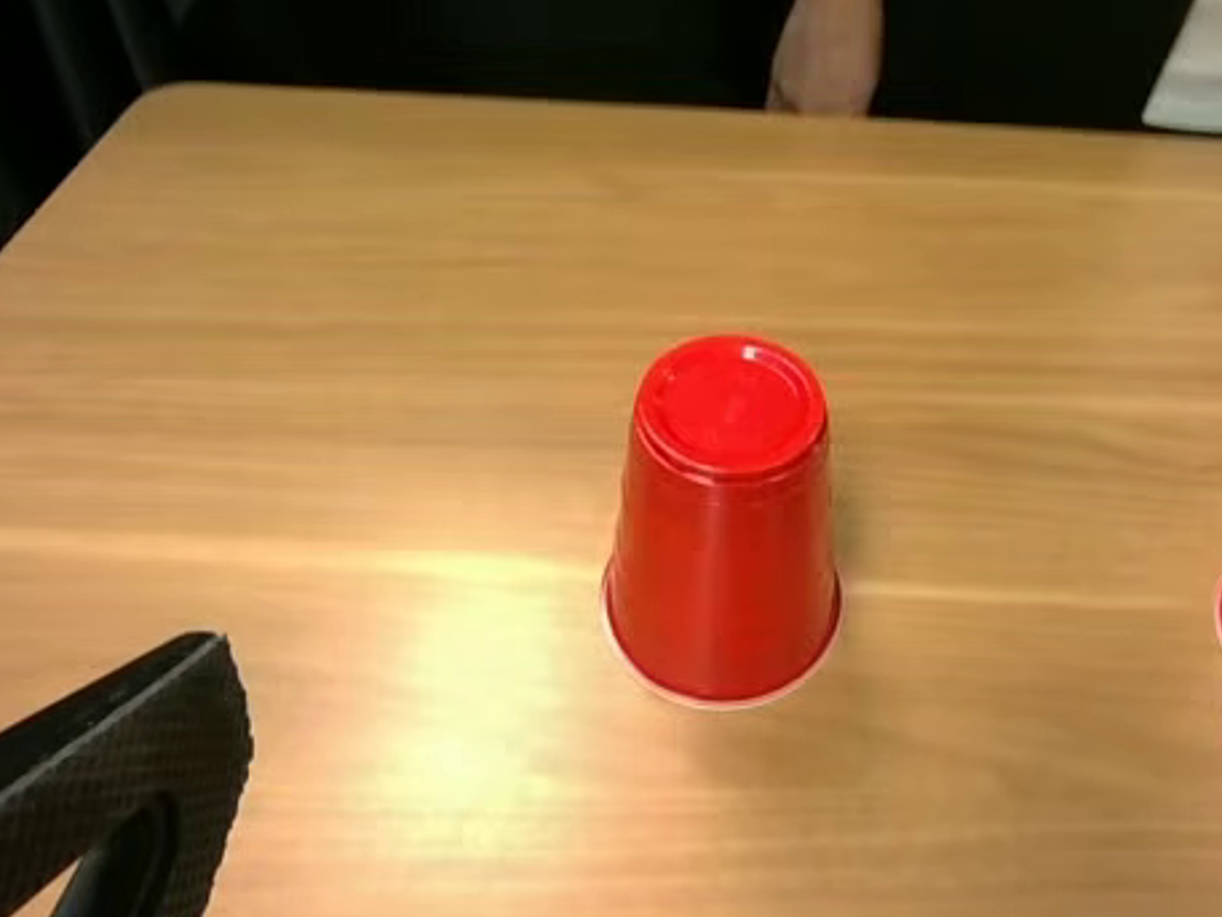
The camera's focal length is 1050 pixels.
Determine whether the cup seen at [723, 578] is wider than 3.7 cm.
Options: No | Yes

Yes

